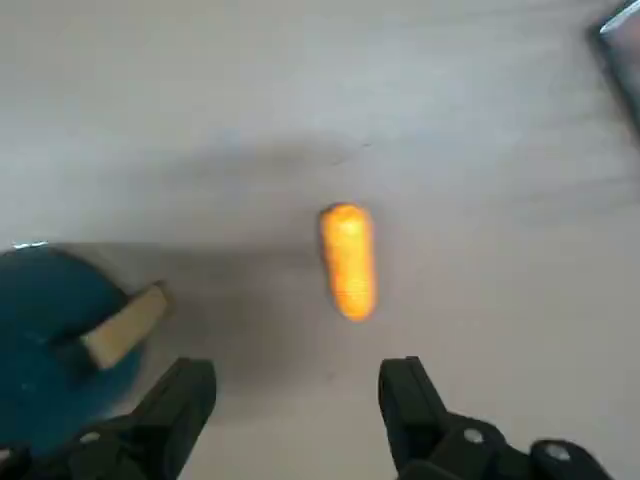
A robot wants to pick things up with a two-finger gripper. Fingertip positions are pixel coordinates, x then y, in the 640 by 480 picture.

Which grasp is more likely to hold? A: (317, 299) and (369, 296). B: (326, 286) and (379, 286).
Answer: B

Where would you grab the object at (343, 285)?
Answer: [[319, 263], [380, 257]]

